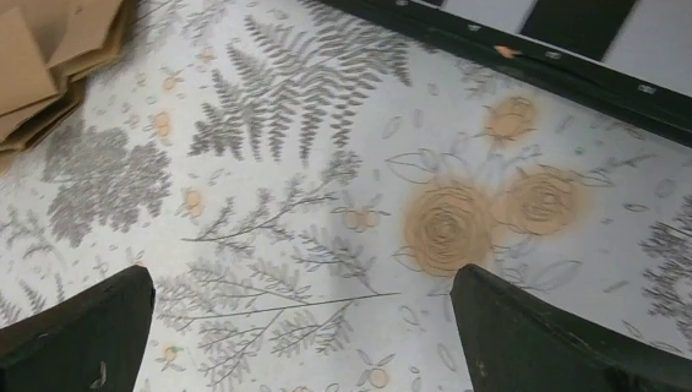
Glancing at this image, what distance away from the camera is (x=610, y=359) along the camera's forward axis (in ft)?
0.271

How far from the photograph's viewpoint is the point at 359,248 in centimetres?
26.3

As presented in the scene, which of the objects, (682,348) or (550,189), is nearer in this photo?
(682,348)

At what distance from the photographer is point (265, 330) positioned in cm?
28.0

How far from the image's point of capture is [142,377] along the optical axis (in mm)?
313

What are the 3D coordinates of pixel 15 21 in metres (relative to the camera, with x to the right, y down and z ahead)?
(-0.215, -0.114, 0.330)

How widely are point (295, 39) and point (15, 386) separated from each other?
250mm

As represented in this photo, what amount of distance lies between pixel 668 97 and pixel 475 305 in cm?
12.3

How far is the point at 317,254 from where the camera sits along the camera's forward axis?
0.273m

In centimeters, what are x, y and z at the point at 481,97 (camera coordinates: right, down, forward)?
(6.1, -4.5, 24.8)

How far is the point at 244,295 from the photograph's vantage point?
11.37 inches

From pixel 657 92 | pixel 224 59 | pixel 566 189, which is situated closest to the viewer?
pixel 657 92

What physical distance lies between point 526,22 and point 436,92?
5.0cm

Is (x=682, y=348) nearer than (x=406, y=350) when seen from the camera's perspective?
Yes

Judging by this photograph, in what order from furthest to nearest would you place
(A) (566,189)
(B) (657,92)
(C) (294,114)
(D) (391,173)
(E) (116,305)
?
1. (C) (294,114)
2. (D) (391,173)
3. (A) (566,189)
4. (B) (657,92)
5. (E) (116,305)

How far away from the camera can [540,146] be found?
0.234m

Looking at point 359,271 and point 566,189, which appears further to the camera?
point 359,271

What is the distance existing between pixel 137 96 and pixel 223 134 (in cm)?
8.1

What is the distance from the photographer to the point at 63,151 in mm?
372

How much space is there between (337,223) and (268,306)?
6.0 cm

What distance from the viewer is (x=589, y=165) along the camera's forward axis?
0.738ft

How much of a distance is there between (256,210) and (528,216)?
141mm

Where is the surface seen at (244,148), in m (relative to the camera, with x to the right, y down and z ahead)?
(-0.059, -0.027, 0.302)
